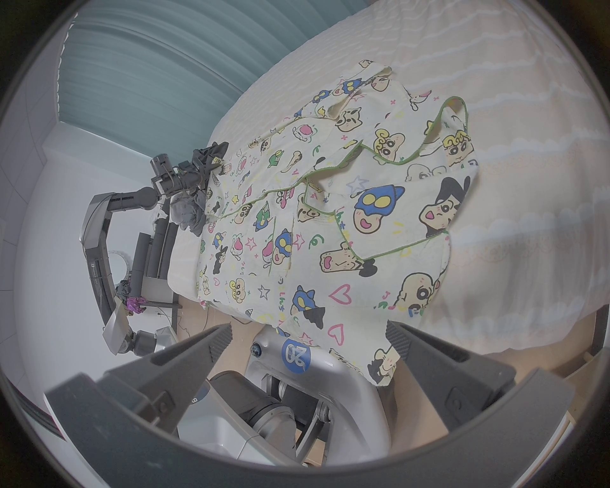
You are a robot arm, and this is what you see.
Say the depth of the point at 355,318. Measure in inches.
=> 5.6 in
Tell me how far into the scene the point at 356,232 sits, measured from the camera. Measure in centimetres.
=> 16.0 cm
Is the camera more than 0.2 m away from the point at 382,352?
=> no
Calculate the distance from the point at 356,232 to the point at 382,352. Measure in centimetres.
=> 11.3 cm
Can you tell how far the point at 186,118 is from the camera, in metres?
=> 1.343 m
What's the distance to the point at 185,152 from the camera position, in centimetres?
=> 183.2 cm
